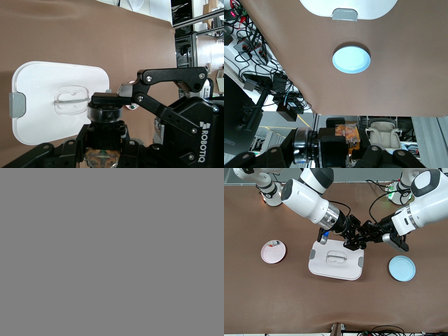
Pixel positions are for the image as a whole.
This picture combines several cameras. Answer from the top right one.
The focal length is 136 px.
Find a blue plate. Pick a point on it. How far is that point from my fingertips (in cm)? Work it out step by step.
Where the fingertips would meet: pixel (327, 134), depth ≈ 16.4 cm
Blue plate: pixel (351, 59), depth ≈ 69.1 cm
Ahead = object depth - fingertip depth = 69.1 - 16.4 = 52.7 cm
Right of the fingertips ≈ 8.6 cm
Down from the fingertips ≈ -18.7 cm
Total distance = sqrt(ahead^2 + right^2 + down^2) = sqrt(52.7^2 + 8.6^2 + (-18.7)^2) = 56.6 cm
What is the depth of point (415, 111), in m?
1.125
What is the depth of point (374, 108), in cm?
114.1
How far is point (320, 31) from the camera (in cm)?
57.4
